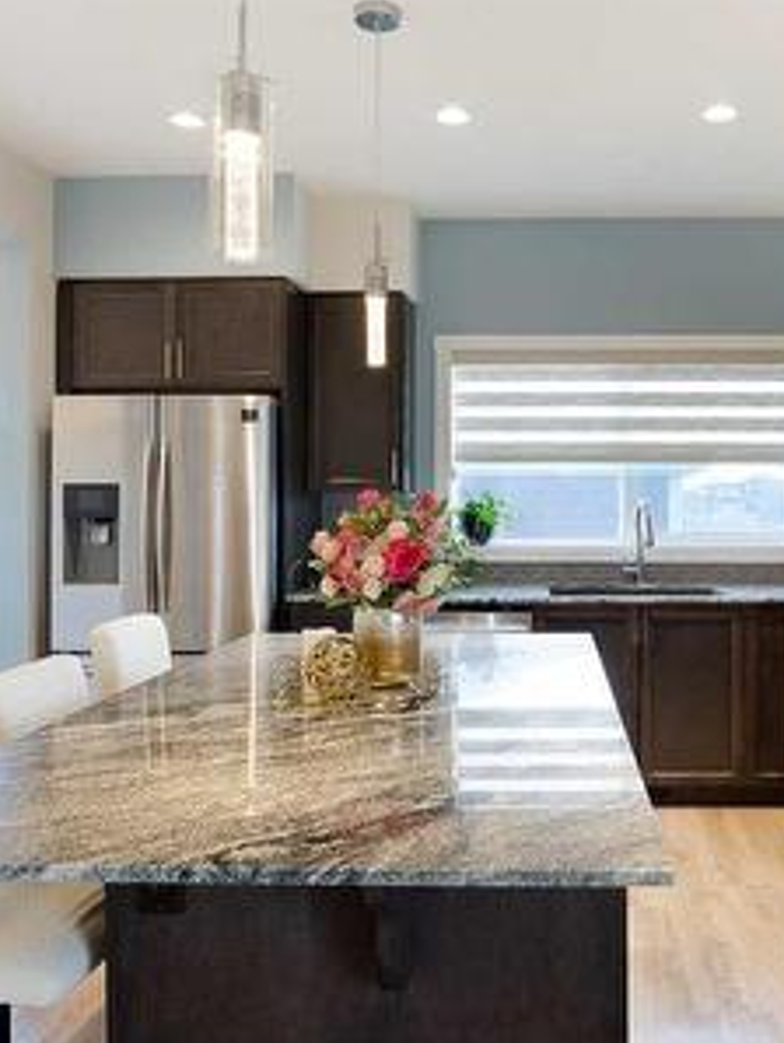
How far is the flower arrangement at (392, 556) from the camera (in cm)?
223.9
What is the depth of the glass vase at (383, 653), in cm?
231.6
